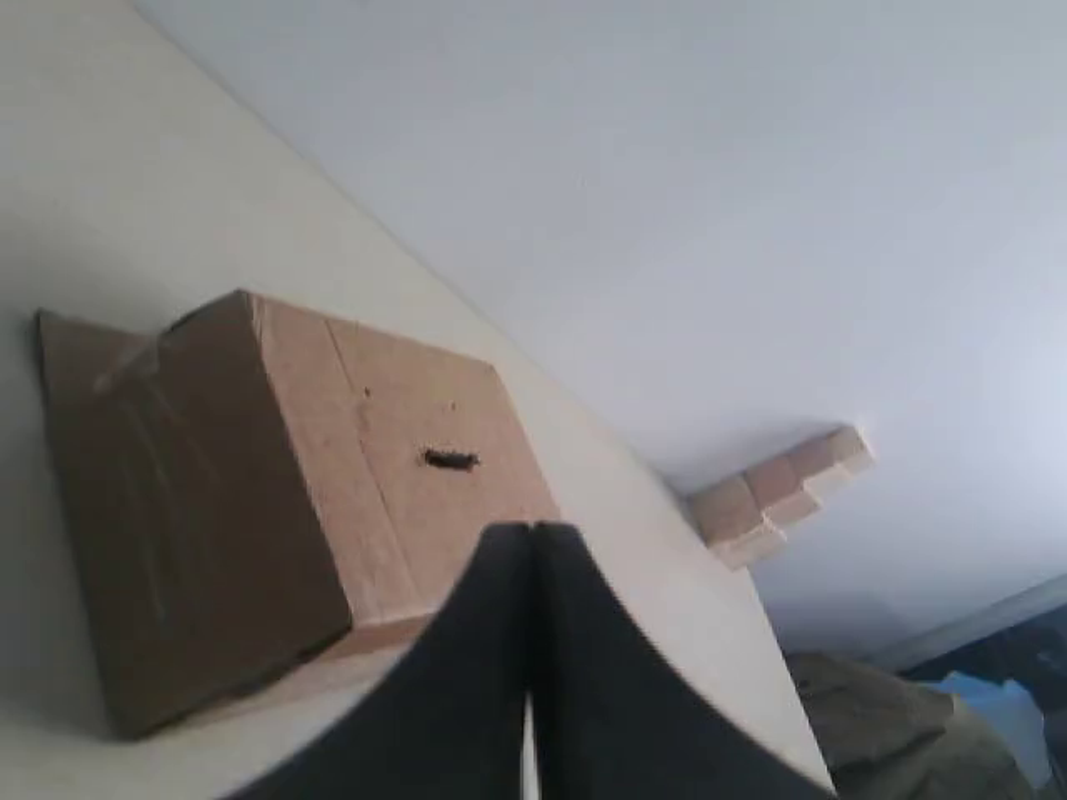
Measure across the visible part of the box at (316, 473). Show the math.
True span ≈ 21.1 cm
Edges: (70, 528), (521, 429)
Apparent span = √((521 - 70)² + (528 - 429)²) = 462 px
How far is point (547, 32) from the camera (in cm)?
61.7
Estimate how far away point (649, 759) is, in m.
0.064
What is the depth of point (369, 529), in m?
0.284
